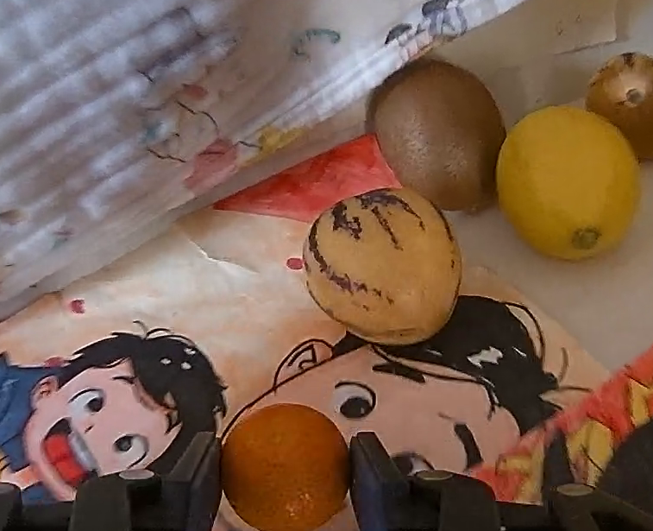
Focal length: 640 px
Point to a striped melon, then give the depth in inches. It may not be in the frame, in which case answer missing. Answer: x=385, y=267, 7.7 in
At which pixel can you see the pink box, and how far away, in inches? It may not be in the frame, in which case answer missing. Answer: missing
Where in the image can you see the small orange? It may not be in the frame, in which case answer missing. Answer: x=287, y=468
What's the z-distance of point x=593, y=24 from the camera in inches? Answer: Point x=593, y=24 sits 11.7 in from the camera.
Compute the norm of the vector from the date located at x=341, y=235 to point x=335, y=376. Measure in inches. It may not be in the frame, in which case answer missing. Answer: missing
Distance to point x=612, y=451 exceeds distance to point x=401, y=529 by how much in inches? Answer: Depth-wise, point x=612, y=451 exceeds point x=401, y=529 by 2.9 in.
